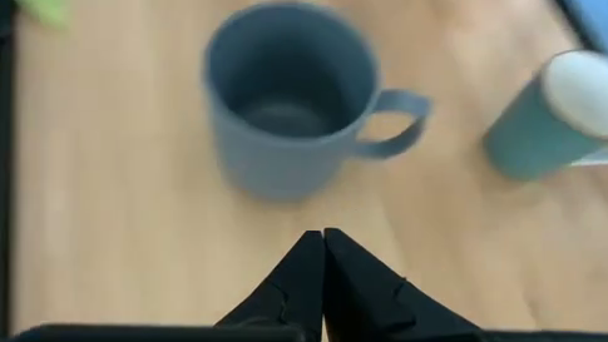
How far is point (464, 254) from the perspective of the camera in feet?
1.39

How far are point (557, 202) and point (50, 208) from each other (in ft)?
1.77

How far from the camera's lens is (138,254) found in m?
0.38

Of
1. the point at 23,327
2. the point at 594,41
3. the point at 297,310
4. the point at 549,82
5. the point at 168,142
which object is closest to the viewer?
the point at 297,310

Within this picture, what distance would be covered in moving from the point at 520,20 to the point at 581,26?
8.9 centimetres

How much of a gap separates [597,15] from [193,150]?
0.67 metres

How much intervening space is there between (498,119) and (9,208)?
0.52 meters

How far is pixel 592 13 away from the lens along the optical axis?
2.177 feet

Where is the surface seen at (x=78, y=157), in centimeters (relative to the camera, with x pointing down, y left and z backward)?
(-1.4, 23.4, -40.8)

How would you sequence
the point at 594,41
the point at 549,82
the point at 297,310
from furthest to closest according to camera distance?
the point at 594,41 → the point at 549,82 → the point at 297,310

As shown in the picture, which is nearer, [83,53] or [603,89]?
[603,89]

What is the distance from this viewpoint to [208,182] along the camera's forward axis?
0.42 metres

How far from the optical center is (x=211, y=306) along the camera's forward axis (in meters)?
0.37

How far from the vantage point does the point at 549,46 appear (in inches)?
22.63

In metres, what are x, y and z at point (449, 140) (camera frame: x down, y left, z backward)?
(-0.035, -0.169, -0.482)

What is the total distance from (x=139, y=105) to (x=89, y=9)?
15.9 cm

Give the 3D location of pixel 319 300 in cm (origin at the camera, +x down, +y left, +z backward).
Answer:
(2.2, -0.2, -6.7)

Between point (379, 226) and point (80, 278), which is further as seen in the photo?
point (379, 226)

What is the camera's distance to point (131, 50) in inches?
18.69

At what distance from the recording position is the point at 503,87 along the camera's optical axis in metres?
0.53

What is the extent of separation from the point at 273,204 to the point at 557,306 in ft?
1.00

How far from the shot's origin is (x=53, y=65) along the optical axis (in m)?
0.45

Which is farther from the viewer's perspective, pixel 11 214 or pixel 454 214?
pixel 454 214
